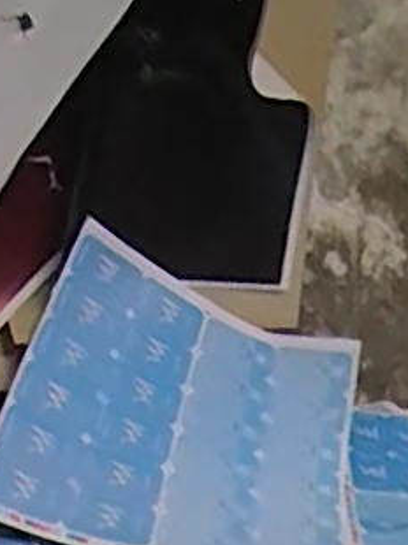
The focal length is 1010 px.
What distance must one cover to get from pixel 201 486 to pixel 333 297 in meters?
0.349

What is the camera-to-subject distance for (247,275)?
4.071ft

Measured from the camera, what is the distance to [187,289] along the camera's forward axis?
119.8 cm

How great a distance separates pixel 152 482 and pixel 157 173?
0.347m

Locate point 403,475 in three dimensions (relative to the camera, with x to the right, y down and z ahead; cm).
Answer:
(23.3, 23.8, 119.6)

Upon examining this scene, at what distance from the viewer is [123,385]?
112.5cm

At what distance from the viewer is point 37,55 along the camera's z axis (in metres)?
0.968

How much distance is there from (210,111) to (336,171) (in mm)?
212

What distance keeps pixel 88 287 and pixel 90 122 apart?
0.184m

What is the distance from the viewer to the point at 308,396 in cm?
120.5

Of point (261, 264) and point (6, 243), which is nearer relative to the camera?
point (6, 243)

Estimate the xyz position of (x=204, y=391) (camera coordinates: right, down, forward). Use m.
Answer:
(0.001, 0.138, 1.174)

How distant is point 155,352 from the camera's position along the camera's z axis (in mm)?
1159

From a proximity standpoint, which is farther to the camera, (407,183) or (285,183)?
(407,183)

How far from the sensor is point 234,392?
1185 millimetres

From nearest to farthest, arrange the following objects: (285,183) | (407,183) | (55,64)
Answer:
(55,64) < (285,183) < (407,183)

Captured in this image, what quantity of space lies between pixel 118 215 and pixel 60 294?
11.2cm

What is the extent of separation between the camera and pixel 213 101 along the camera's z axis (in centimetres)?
115.7

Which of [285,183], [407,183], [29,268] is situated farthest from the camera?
[407,183]

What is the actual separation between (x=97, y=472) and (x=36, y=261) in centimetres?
23.5

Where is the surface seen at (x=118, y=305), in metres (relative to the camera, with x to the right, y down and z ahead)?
(-0.096, 0.037, 1.141)

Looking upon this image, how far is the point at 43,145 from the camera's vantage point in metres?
1.030

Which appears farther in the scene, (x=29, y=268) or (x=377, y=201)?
(x=377, y=201)
